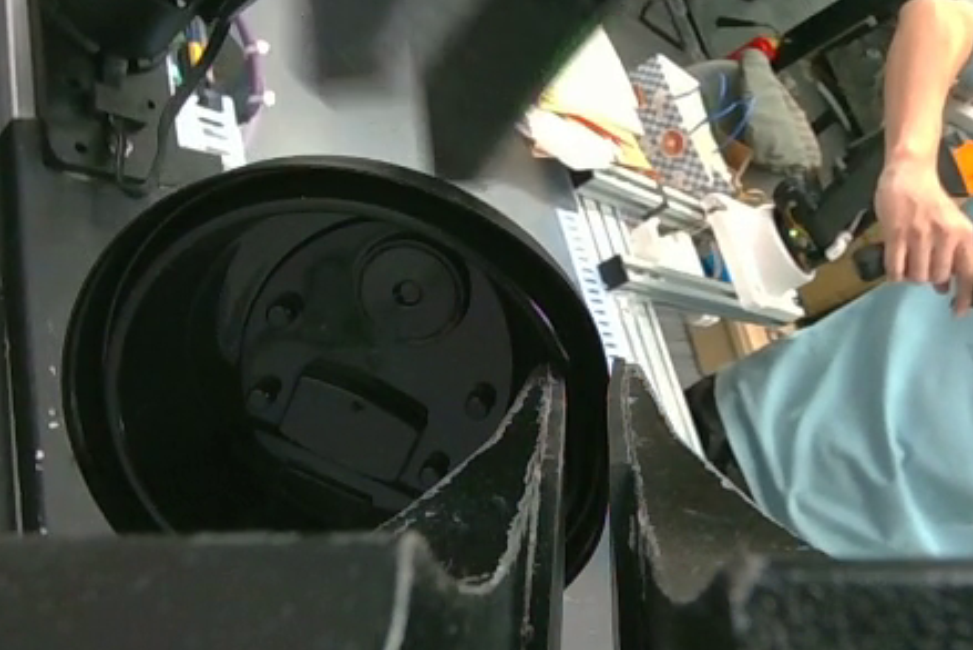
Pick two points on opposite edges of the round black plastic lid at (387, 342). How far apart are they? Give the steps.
Physical span ≈ 8.2 cm
Edges: (64, 347), (583, 340)
Span in pixels = √((583 - 64)² + (347 - 340)²) = 519 px
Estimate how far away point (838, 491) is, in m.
1.03
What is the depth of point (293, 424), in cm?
16.0
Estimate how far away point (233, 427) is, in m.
0.16
